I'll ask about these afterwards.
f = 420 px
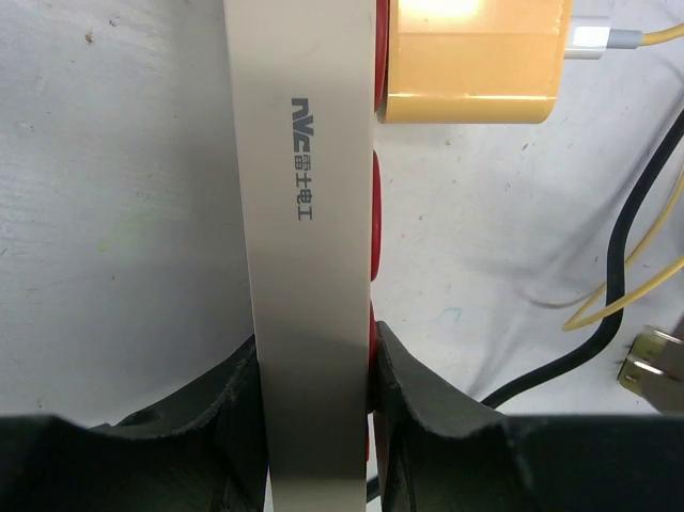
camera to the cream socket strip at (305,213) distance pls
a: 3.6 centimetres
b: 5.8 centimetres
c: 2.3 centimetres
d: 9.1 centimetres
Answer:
d
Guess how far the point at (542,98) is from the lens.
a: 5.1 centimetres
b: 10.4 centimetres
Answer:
b
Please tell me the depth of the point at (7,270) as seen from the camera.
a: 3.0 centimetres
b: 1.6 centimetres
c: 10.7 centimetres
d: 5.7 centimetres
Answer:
c
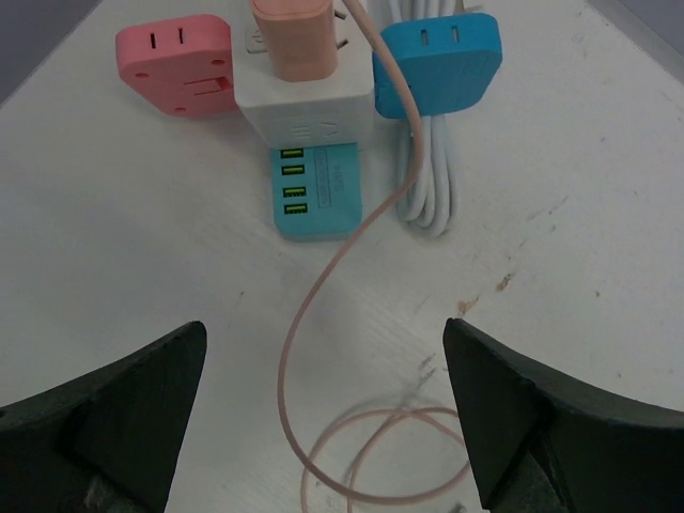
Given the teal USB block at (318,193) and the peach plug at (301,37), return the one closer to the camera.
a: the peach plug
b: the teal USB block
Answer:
a
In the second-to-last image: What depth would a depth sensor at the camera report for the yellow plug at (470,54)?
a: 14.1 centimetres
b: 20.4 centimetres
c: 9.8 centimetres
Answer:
c
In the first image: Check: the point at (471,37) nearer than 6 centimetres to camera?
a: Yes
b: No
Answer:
b
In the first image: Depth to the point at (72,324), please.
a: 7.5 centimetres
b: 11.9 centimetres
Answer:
b
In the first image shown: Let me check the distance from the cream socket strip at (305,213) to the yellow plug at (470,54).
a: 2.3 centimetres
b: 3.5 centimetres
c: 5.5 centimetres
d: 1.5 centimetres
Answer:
c
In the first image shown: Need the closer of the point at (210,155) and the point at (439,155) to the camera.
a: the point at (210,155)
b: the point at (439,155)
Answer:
a
